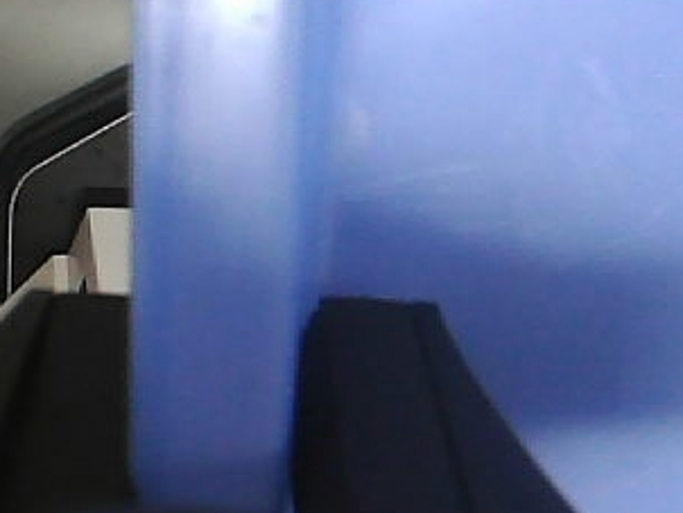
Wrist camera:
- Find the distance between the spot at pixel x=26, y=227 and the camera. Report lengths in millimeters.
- Estimated at 982 mm.
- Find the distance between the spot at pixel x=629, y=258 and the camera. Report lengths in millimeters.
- 139 mm.
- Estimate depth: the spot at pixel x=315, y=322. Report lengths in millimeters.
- About 112 mm.
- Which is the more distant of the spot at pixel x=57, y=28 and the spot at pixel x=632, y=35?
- The spot at pixel x=57, y=28 is further.
